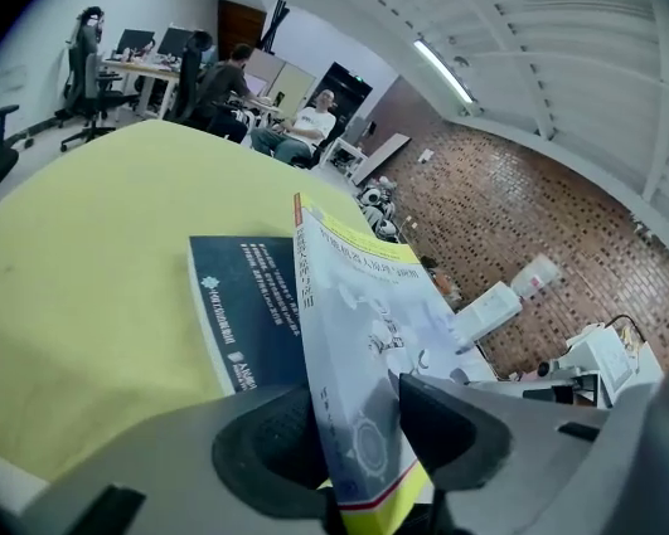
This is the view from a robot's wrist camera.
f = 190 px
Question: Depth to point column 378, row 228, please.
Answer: About 2.36 m from the camera.

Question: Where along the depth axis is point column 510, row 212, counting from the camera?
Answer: Approximately 1.76 m.

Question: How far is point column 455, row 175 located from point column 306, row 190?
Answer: Approximately 3.31 m.

